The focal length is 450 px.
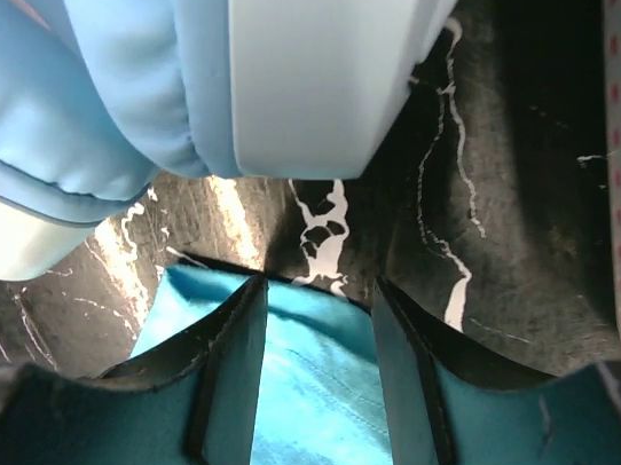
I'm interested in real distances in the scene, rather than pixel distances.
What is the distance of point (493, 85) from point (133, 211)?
0.398ft

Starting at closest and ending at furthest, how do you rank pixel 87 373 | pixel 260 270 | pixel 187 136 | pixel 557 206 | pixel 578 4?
pixel 187 136 < pixel 578 4 < pixel 557 206 < pixel 260 270 < pixel 87 373

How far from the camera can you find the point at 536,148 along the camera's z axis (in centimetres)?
13.1

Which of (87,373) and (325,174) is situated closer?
(325,174)

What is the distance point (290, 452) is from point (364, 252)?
0.258 feet

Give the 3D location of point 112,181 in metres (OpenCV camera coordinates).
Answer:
(-0.035, -0.009, 0.079)

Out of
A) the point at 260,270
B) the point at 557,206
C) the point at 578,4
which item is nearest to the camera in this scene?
the point at 578,4

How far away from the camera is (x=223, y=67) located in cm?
5.3

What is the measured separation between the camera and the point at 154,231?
0.513ft

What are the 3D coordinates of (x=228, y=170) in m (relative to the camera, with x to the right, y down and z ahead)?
(-0.012, -0.010, 0.069)

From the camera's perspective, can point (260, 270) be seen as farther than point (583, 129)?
Yes

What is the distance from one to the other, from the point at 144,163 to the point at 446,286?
0.356 feet

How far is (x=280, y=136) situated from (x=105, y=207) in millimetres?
43

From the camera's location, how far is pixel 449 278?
15.1cm

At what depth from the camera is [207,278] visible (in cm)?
15.6

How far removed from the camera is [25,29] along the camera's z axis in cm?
6.8

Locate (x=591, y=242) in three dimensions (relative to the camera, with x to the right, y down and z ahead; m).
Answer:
(0.090, 0.003, 0.141)

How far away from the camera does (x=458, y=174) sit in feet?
0.449

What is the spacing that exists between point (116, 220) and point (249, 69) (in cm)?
12.1

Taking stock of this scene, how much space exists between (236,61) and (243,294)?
82 millimetres

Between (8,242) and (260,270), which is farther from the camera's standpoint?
(260,270)

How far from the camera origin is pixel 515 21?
11.8cm

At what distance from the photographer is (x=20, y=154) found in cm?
6.9
